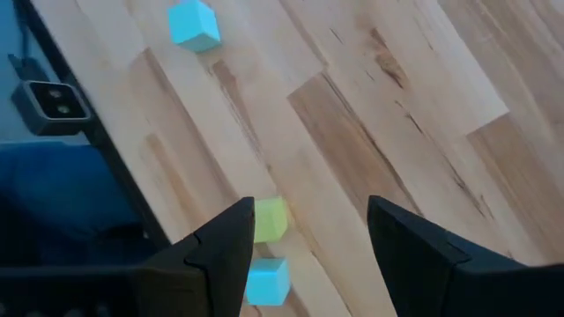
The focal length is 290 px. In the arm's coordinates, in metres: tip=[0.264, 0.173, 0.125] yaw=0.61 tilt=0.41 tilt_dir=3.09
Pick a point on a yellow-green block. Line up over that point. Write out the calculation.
Yellow-green block: at (270, 208)
Where the gripper would land: (354, 165)
Error right in the image: about -0.061 m
Error up in the image: about -0.034 m
Image right, in the arm's axes = (cos(yaw), sin(yaw)) = (cos(0.61), sin(0.61)) = (0.820, 0.573)
Image up, in the arm's axes = (-sin(yaw), cos(yaw)) = (-0.573, 0.820)
Move = error right * image right + error up * image up = -0.061 * (0.820, 0.573) + (-0.034) * (-0.573, 0.820) = (-0.031, -0.063) m
New position = tip + move = (0.264, 0.173) + (-0.031, -0.063) = (0.233, 0.110) m
Length of the move = sqrt((-0.031)^2 + (-0.063)^2) = 0.070 m
Lined up before moving (within 0.02 m)? 0.070 >= 0.02, so no
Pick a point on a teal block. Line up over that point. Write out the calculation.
Teal block: at (192, 22)
Where the gripper would land: (354, 165)
Error right in the image: about -0.123 m
Error up in the image: about 0.114 m
Image right, in the arm's axes = (cos(yaw), sin(yaw)) = (cos(0.61), sin(0.61)) = (0.820, 0.573)
Image up, in the arm's axes = (-sin(yaw), cos(yaw)) = (-0.573, 0.820)
Move = error right * image right + error up * image up = -0.123 * (0.820, 0.573) + 0.114 * (-0.573, 0.820) = (-0.166, 0.023) m
New position = tip + move = (0.264, 0.173) + (-0.166, 0.023) = (0.098, 0.196) m
Length of the move = sqrt((-0.166)^2 + 0.023^2) = 0.168 m
Lined up before moving (within 0.02 m)? 0.168 >= 0.02, so no
